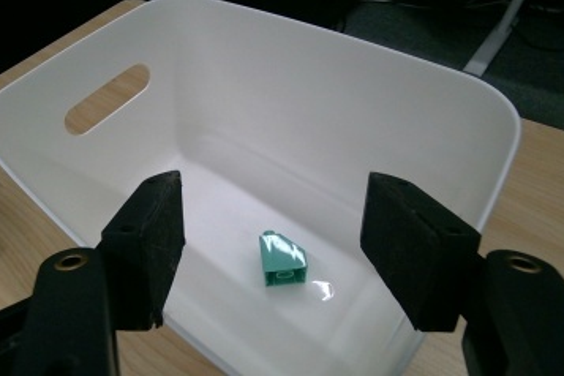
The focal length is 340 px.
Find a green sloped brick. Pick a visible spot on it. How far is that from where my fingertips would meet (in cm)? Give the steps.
Where the fingertips would meet: at (272, 206), depth ~ 11.2 cm
Green sloped brick: at (283, 259), depth ~ 24.6 cm
Ahead = object depth - fingertip depth = 24.6 - 11.2 = 13.4 cm
Right of the fingertips ~ 1.8 cm
Down from the fingertips ~ 4.6 cm
Distance = sqrt(ahead**2 + right**2 + down**2) = sqrt(13.4**2 + 1.8**2 + 4.6**2) = 14.3 cm
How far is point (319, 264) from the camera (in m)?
0.27
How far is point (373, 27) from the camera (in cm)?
156.3
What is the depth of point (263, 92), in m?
0.28
